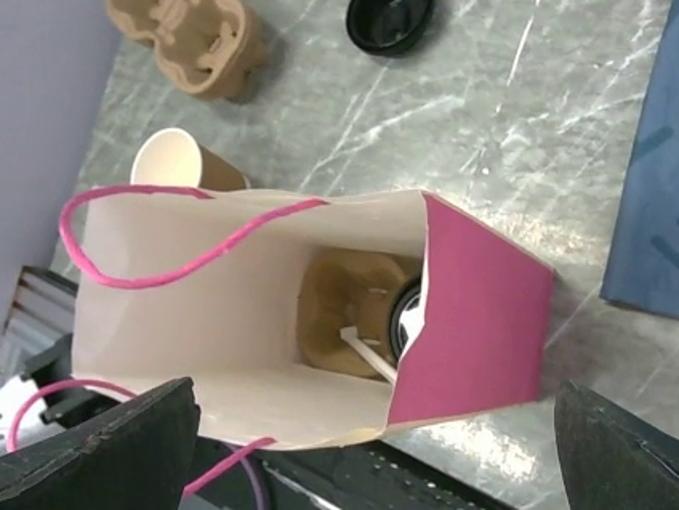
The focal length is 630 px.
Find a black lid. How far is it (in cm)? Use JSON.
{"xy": [391, 4], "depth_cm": 59.5}
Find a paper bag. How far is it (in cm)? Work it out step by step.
Location: (216, 327)
Opposite edges: (100, 378), (550, 269)
Apparent size = √((550 - 100)² + (378 - 269)²) = 463 px
Real size ≈ 32.2 cm
Depth = focal length × real size / apparent size = 630 × 32.2 / 463 = 43.8 cm
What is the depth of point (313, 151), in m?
0.627
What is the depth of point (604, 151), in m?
0.504
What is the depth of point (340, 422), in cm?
34.1
